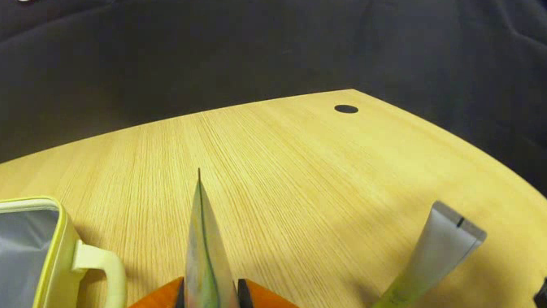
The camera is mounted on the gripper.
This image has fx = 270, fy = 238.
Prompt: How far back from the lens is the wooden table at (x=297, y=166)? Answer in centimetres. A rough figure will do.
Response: 38 cm.

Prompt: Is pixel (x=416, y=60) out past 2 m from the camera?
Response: No.

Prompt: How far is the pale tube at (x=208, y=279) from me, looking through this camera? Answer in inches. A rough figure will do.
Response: 4 in.

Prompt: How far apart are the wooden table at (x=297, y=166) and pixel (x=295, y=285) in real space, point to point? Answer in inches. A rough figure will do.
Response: 8 in.

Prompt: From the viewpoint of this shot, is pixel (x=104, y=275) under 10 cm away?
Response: No.

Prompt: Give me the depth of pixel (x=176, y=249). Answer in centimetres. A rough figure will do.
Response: 24 cm.

